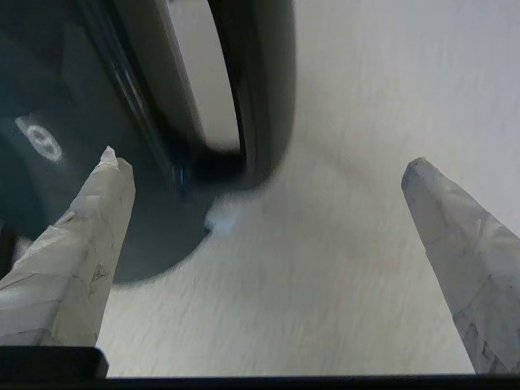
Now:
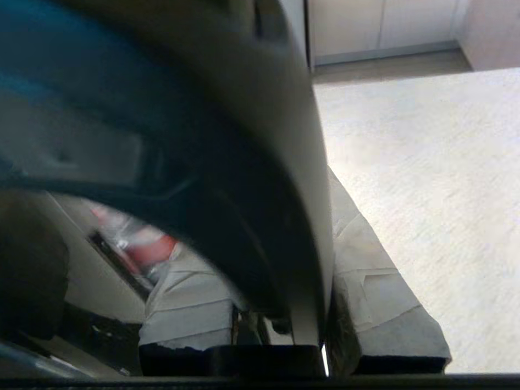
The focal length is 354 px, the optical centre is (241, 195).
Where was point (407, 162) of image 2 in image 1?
hidden
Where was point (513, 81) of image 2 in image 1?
out of view
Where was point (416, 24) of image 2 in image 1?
out of view
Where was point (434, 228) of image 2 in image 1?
hidden
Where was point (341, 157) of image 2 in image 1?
hidden
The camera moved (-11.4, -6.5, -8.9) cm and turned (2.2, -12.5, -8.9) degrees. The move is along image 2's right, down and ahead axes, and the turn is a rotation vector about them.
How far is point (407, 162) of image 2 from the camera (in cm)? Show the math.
Match in image 1: hidden, so can't triangulate
Depth by eye ≈ 42.8 cm
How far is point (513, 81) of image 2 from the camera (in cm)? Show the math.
Match in image 1: out of view, so can't triangulate
Depth by eye ≈ 47.9 cm
